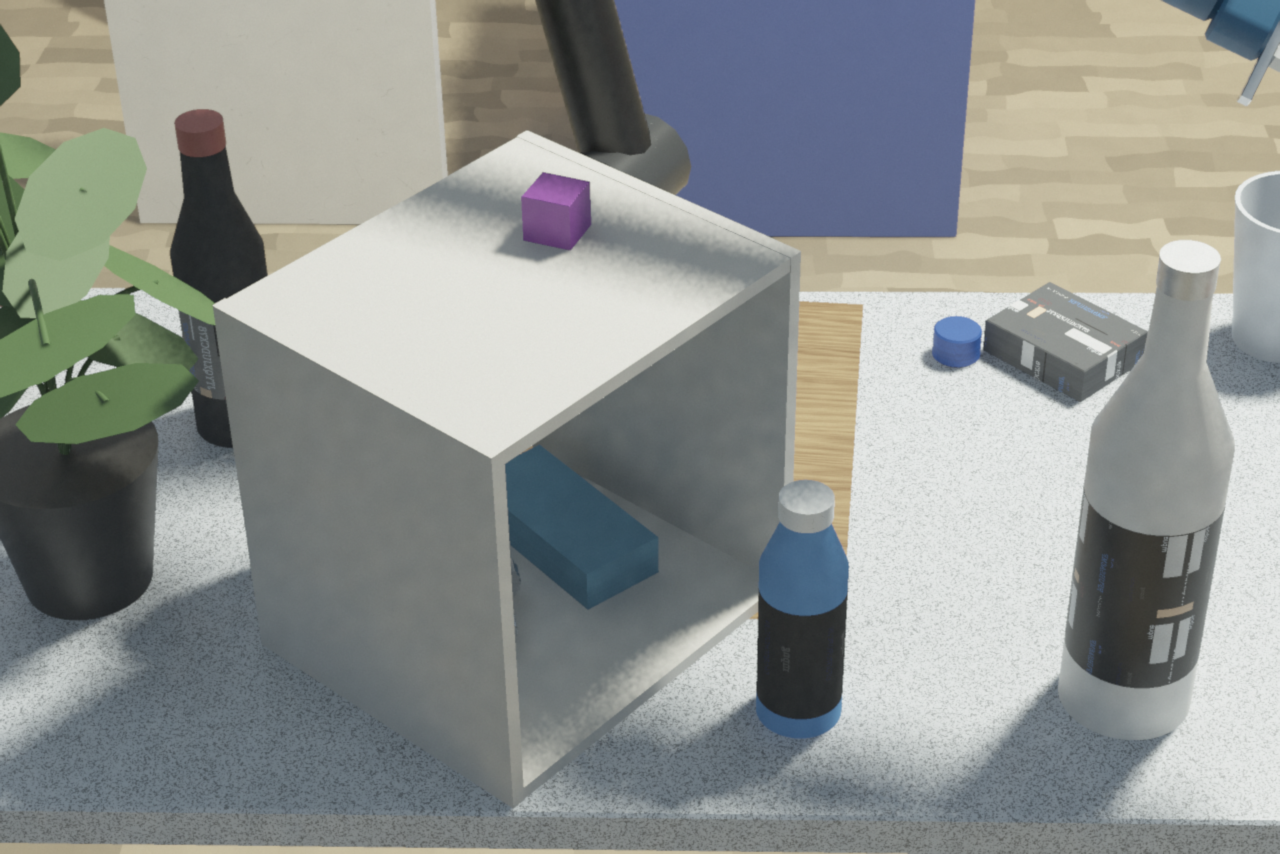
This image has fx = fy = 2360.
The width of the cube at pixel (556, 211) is 0.04 m.
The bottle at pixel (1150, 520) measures 0.07 m across.
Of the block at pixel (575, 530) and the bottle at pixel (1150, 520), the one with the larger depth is the block.
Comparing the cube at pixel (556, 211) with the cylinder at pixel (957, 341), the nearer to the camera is the cube.
